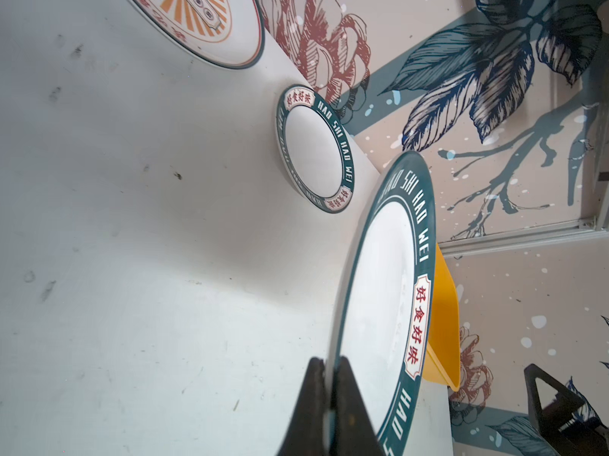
- the spot at x=36, y=29 camera distance: 17.6cm
- the spot at x=173, y=312 camera distance: 20.8cm
- the spot at x=76, y=216 camera distance: 17.6cm
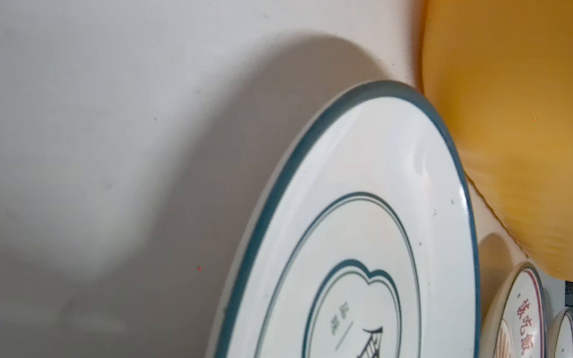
- the spot at x=404, y=281 camera distance: 18.2cm
- the spot at x=101, y=39 camera distance: 7.2cm
- the spot at x=445, y=280 camera distance: 20.9cm
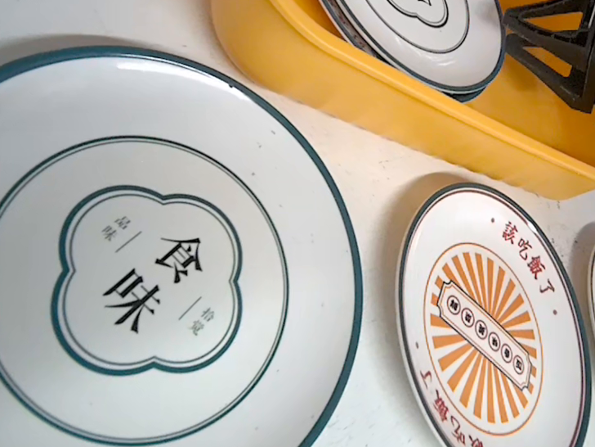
- the spot at x=310, y=380 camera distance: 26.3cm
- the spot at x=390, y=12 camera distance: 36.6cm
- the spot at x=572, y=230 camera distance: 44.6cm
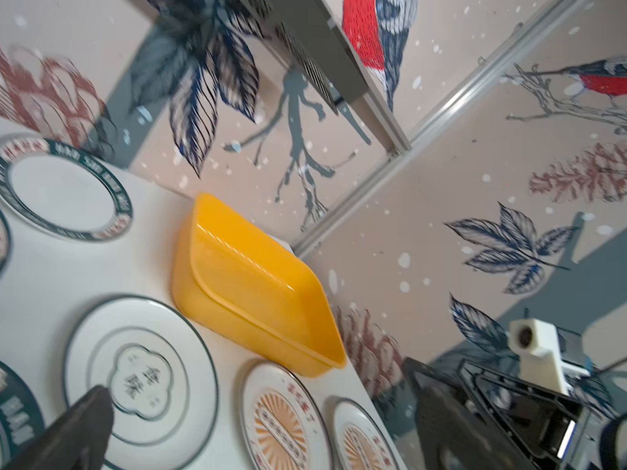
- the spot at x=450, y=333 camera distance: 74.6cm
- the spot at x=223, y=374 camera distance: 42.5cm
- the spot at x=43, y=120 camera distance: 41.0cm
